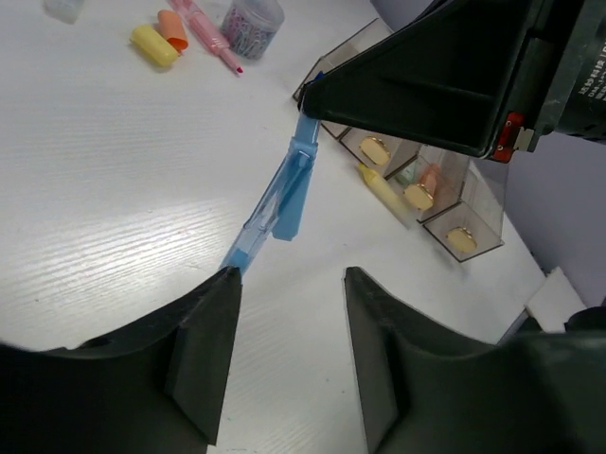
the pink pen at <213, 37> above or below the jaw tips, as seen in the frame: above
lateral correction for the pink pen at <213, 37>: 94 mm left
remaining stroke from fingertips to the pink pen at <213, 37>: 339 mm
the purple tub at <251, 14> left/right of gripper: left
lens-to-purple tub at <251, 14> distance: 398 mm
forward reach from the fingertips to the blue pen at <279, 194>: 40 mm
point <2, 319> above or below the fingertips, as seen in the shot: below
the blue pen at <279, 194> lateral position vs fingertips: 6 mm left
